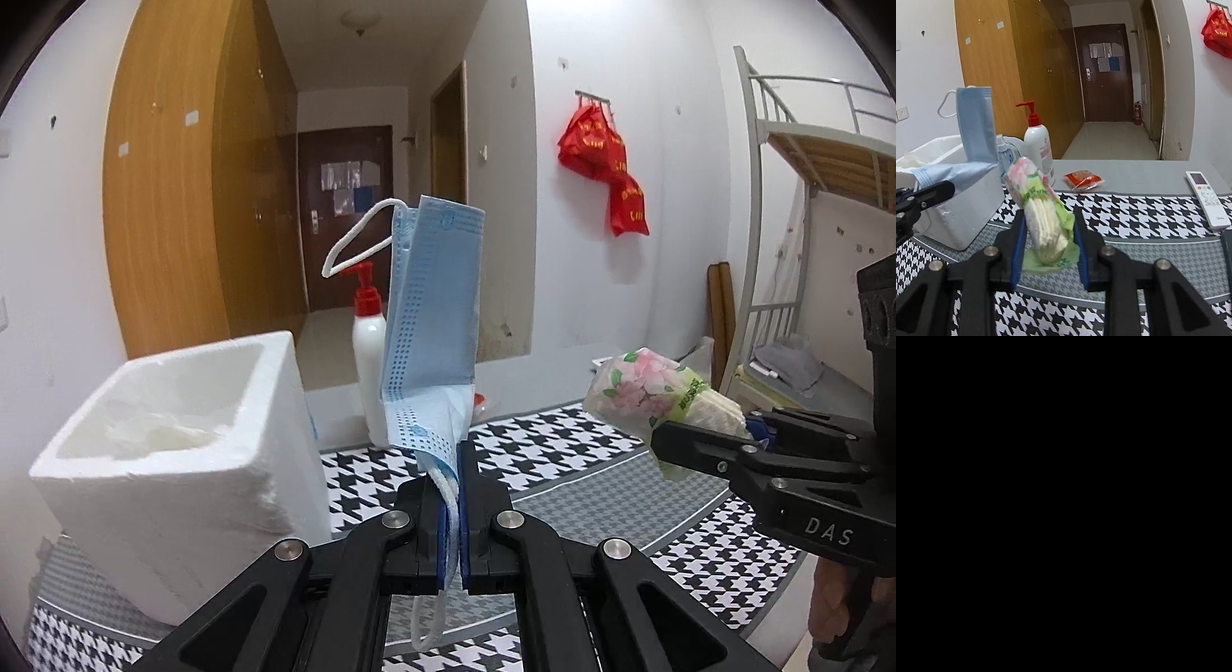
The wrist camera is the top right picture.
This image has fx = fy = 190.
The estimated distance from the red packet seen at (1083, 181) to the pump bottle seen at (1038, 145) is 12 cm.
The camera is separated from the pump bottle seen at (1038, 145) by 37 cm.
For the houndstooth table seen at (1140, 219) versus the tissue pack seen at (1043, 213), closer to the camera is the tissue pack.
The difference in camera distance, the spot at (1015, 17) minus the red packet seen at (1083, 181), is 73 cm.
